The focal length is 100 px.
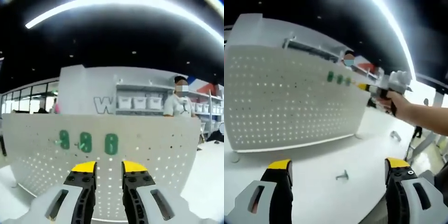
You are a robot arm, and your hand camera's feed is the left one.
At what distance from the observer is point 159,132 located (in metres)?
0.179

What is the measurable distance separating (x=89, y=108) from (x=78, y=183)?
108.67 inches

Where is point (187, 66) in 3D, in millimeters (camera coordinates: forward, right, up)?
(2236, 2421, 1465)

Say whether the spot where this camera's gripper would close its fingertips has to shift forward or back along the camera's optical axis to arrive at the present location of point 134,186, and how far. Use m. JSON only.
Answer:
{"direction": "back", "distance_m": 0.069}

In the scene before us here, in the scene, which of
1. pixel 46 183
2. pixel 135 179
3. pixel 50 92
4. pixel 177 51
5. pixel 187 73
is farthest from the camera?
pixel 50 92

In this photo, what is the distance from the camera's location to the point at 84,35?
162.6cm

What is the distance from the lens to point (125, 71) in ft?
8.891

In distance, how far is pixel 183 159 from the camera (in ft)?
0.560

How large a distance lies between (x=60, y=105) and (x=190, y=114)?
9.926 feet

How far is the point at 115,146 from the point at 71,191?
14.5 centimetres

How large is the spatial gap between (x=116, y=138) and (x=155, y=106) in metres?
2.054

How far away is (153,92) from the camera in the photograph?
2.591 meters

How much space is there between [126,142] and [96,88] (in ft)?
8.917

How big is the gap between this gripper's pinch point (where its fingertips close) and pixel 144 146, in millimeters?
79

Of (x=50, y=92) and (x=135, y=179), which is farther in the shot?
(x=50, y=92)

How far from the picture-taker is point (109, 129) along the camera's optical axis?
18.7 cm

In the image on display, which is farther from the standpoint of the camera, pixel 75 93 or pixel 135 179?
pixel 75 93

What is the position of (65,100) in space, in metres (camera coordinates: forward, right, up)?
(2.575, -1.295, 0.319)

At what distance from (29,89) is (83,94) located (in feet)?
10.428

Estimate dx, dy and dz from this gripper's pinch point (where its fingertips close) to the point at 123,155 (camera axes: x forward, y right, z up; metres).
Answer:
(0.058, 0.017, -0.026)

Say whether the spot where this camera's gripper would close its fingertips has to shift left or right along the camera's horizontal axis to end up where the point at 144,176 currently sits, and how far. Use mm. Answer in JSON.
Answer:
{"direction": "right", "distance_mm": 19}

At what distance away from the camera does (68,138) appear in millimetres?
194

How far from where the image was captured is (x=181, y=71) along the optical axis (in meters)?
2.515

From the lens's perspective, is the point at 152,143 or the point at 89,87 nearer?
the point at 152,143

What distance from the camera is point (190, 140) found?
0.171 meters

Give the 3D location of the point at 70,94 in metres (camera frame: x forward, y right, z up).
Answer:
(2.585, -1.172, 0.501)

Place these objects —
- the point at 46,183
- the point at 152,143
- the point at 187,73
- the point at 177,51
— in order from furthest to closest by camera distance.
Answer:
1. the point at 187,73
2. the point at 177,51
3. the point at 46,183
4. the point at 152,143
